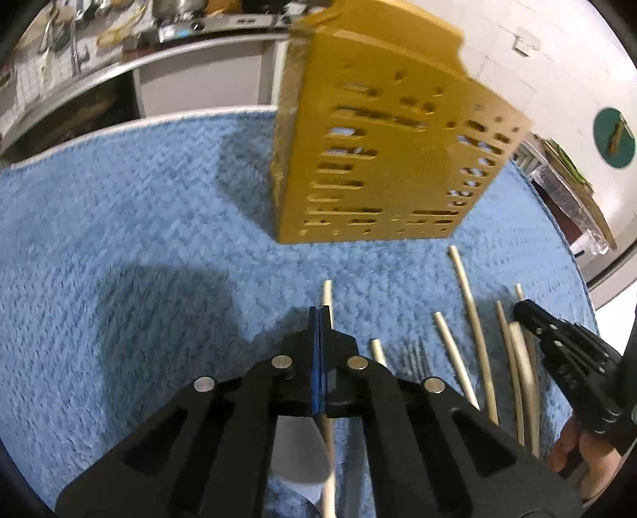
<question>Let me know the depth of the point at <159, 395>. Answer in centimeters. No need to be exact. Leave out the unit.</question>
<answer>10</answer>
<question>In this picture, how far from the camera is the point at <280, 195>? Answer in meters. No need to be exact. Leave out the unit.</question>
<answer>0.14</answer>
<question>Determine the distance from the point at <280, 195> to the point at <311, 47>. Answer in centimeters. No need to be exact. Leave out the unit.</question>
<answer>9</answer>
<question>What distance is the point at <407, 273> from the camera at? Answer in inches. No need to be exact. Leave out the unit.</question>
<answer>7</answer>
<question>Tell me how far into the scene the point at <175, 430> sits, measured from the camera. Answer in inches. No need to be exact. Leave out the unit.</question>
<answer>2</answer>
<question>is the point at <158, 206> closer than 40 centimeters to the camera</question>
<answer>Yes.</answer>
